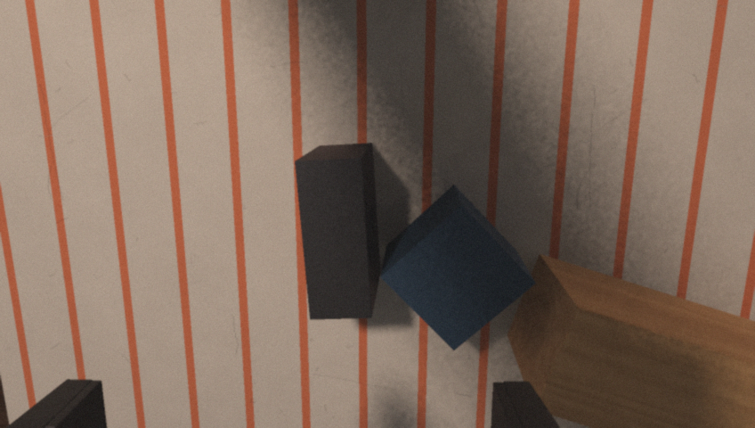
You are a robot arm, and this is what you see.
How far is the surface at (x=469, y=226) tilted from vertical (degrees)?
~90 degrees
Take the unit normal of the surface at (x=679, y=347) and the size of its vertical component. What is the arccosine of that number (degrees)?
~0 degrees
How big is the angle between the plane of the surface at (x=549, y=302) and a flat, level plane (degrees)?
~90 degrees
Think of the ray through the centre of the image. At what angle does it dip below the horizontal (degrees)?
~76 degrees
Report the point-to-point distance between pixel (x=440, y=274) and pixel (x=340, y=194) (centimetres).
~6.9 cm
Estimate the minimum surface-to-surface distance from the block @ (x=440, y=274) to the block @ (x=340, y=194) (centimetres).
~0.5 cm
